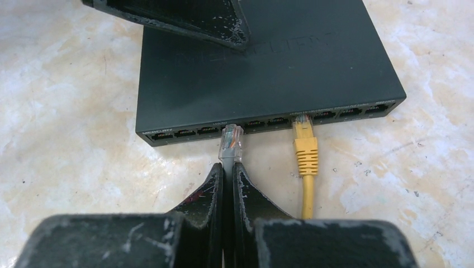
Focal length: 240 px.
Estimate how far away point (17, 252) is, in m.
0.144
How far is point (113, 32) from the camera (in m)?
0.212
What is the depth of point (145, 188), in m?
0.153
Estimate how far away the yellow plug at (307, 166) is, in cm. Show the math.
Real span ≈ 1.1 cm
Edges: (298, 167), (317, 166)
Apparent span = √((317 - 298)² + (167 - 166)²) = 19 px
Depth = focal length · real span / apparent span = 240 · 1.1 / 19 = 13.9 cm
